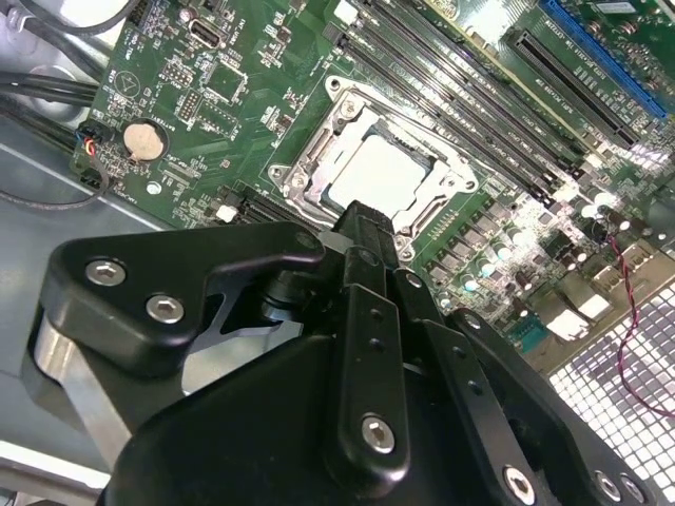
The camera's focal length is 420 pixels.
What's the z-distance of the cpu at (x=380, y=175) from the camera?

Around 22.7 cm.

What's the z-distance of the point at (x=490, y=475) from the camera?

Around 6.5 cm.

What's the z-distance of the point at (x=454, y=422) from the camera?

Around 7.7 cm.

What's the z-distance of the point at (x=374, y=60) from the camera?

Around 20.2 cm.

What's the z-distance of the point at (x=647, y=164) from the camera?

Around 23.7 cm.

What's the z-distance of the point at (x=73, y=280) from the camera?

Around 6.8 cm.

